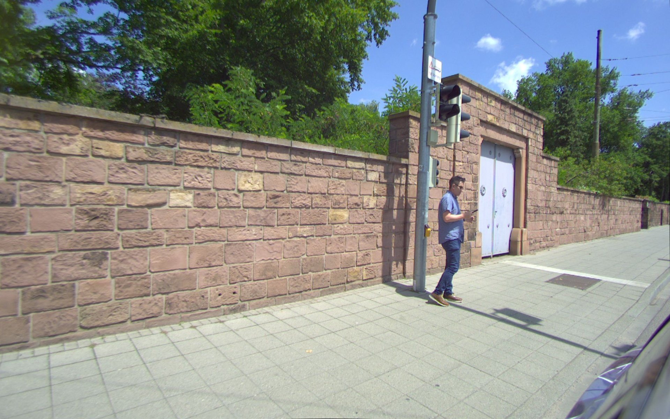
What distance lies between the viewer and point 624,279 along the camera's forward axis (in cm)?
679

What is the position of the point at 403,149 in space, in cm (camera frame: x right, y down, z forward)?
(133, -99, 634)

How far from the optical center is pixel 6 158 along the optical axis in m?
2.86

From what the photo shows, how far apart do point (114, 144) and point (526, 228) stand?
9833 mm

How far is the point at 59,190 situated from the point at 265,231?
213 centimetres

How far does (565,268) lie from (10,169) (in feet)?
30.9

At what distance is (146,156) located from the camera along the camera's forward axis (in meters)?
3.51

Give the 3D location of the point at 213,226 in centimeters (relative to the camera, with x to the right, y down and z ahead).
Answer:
(-136, 24, 401)

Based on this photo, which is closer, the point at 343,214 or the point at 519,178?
the point at 343,214

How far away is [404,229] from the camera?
6.27m

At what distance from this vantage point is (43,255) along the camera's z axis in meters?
3.01

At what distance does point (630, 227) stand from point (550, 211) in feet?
40.9

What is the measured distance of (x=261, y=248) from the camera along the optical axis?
4.42 metres

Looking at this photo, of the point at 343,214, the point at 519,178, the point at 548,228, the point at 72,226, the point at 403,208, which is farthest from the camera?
the point at 548,228

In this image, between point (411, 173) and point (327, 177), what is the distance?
194 centimetres

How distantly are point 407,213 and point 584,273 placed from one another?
414 centimetres

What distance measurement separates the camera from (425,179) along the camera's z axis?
5.47 m

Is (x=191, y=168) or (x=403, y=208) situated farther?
(x=403, y=208)

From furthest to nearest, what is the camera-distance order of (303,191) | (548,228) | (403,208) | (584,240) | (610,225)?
(610,225) > (584,240) > (548,228) > (403,208) > (303,191)

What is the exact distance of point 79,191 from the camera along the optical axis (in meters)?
3.17

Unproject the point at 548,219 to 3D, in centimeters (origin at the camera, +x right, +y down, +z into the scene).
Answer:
(674, 43, 1072)

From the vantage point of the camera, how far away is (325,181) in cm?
506

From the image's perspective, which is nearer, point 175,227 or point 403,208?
point 175,227
